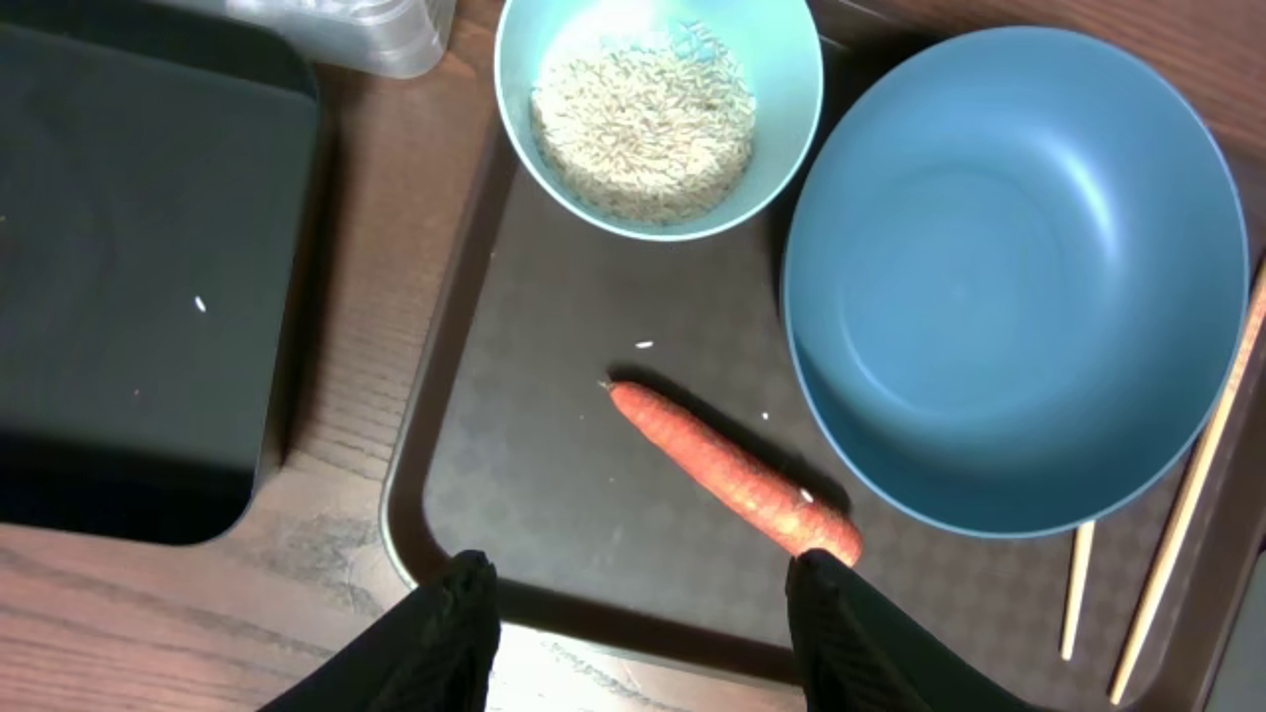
1. Which direction of camera yaw, left or right, would bring the blue dish at <1017, 266> closer to the middle of the image?
Right
2. If you crop this photo from the top edge downward, is the carrot the last of the two to be cut away, compared with the rice?
Yes
